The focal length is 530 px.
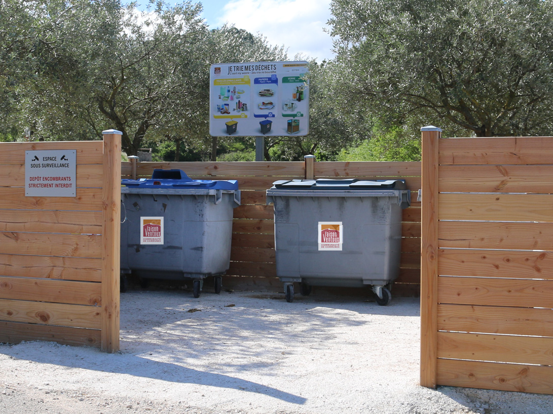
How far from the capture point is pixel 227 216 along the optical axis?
6753 mm

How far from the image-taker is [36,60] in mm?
9269

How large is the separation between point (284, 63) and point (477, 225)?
6.48 metres

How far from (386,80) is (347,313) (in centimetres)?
542

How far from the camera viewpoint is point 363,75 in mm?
10056

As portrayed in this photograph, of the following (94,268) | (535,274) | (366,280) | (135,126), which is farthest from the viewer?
(135,126)

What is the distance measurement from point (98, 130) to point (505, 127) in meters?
10.3

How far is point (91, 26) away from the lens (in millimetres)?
11160

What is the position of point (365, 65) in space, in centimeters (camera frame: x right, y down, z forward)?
(169, -269, 1010)

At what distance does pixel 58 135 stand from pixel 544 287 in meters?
13.4

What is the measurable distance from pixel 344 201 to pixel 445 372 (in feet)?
10.1

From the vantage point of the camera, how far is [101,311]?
393 cm

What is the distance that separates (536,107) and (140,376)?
921 centimetres

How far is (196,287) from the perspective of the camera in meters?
6.43

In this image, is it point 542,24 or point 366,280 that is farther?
point 542,24

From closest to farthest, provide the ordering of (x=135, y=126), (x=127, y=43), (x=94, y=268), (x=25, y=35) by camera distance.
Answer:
1. (x=94, y=268)
2. (x=25, y=35)
3. (x=127, y=43)
4. (x=135, y=126)

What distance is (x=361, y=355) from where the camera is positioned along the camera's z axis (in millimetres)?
4036

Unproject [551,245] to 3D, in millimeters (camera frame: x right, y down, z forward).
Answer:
(1548, 218, 2994)

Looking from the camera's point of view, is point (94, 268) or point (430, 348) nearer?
point (430, 348)

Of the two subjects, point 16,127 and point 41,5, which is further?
point 16,127

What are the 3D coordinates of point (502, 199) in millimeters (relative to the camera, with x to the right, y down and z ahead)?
(1298, -45, 3050)

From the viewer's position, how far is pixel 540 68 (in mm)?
8864

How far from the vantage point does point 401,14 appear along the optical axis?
9830 mm
